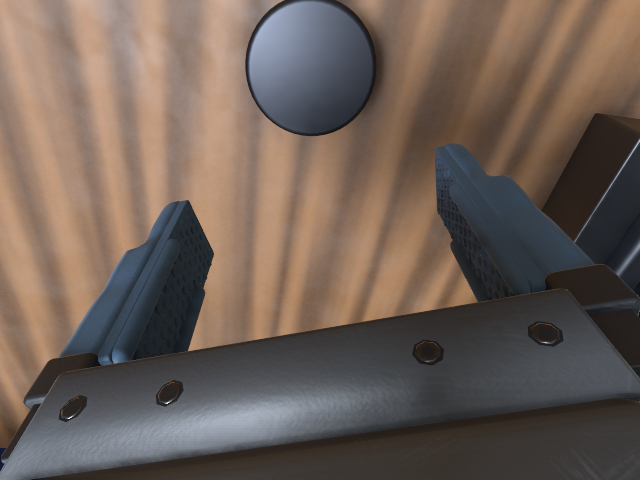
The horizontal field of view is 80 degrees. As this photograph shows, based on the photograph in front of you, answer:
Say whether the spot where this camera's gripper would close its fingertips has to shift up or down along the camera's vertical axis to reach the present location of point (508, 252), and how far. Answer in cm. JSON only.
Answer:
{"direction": "down", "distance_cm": 1.7}

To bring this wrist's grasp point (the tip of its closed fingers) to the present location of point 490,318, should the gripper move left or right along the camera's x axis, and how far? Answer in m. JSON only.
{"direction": "right", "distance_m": 0.030}

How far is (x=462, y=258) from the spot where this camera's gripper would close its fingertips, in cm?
6.0

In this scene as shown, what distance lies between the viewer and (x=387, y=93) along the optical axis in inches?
11.89

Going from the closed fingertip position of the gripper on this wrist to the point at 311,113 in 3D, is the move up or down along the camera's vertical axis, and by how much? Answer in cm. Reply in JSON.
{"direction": "up", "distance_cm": 7.7}

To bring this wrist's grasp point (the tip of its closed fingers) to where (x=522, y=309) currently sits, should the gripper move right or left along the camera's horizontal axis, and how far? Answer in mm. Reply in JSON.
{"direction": "right", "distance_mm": 35}

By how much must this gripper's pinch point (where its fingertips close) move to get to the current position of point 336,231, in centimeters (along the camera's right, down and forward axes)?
(1.8, 0.6, 22.4)

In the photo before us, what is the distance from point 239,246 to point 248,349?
0.324m

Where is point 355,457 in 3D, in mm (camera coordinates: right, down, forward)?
(5, 28, 49)

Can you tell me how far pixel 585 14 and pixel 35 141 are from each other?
0.435 metres

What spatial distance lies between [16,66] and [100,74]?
6.0 cm

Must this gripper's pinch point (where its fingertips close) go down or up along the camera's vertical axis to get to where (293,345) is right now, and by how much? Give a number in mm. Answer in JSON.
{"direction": "down", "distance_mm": 33}

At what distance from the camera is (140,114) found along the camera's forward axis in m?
0.306

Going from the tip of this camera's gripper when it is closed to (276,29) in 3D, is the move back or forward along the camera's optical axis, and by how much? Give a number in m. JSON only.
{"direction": "forward", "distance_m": 0.090}

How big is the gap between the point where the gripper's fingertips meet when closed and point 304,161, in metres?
0.189

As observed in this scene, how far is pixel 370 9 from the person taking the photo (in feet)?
0.881

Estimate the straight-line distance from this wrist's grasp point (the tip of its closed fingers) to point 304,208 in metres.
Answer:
0.209

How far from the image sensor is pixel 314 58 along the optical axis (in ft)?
0.832

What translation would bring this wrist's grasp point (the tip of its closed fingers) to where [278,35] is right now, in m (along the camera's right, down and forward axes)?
(-0.025, -0.117, 0.092)

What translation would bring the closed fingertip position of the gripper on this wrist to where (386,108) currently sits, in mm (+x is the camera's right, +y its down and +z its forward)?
(56, -92, 156)
